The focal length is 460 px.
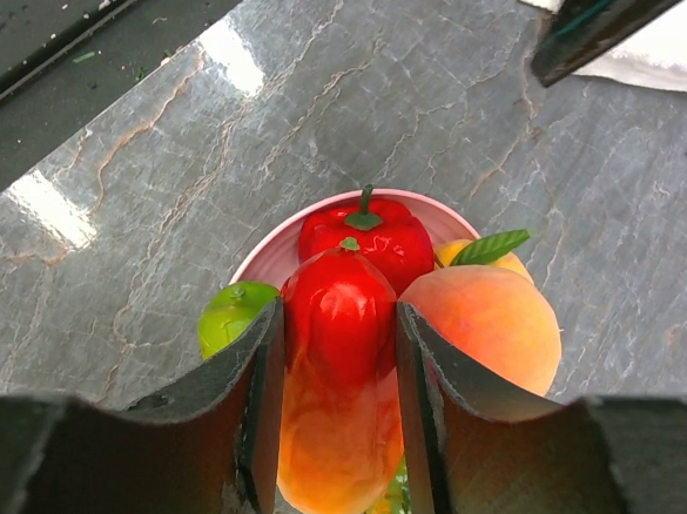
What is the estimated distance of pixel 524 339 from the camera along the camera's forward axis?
0.577ft

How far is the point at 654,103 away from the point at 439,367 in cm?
39.0

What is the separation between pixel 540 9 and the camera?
1.029 feet

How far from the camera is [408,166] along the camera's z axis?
11.86 inches

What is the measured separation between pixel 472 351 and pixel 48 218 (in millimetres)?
218

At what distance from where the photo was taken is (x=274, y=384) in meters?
0.11

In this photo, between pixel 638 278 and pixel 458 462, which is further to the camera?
pixel 638 278

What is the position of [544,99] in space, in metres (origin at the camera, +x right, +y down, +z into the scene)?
(0.146, -0.115, 0.329)

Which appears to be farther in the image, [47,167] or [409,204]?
[409,204]

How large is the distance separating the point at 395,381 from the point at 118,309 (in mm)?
175

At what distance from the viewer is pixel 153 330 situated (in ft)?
0.87

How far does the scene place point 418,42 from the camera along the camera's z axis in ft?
0.95

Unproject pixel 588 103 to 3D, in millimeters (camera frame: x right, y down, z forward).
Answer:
(187, -117, 344)

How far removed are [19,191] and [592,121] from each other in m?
0.38

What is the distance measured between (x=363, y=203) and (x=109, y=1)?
0.16 meters

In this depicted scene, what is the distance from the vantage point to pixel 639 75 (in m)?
0.34

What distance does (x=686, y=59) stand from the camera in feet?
1.03

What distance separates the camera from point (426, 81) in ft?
0.97

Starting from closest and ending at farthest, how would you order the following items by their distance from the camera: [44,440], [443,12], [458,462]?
[44,440] < [458,462] < [443,12]

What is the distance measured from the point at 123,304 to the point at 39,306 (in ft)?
0.13

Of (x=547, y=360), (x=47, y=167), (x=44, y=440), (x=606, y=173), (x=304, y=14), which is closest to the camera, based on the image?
(x=44, y=440)

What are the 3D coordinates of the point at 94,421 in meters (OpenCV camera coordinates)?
(-0.022, 0.014, 0.040)

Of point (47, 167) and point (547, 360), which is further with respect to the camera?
point (47, 167)
